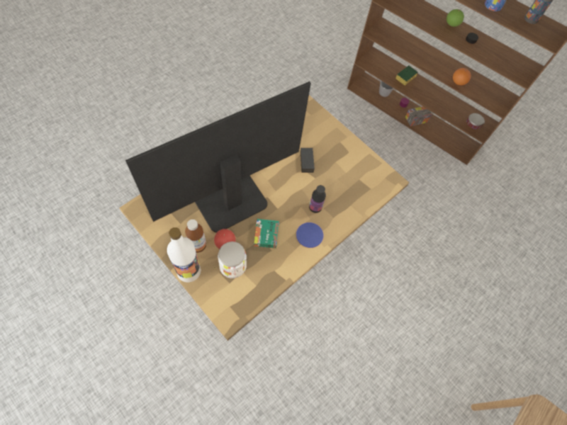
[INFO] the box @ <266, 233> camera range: 1.45 m
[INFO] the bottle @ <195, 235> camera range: 1.33 m
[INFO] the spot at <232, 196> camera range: 1.43 m
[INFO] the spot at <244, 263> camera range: 1.35 m
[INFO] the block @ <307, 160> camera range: 1.60 m
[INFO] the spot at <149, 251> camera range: 2.11 m
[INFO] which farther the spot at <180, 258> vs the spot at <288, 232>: the spot at <288, 232>
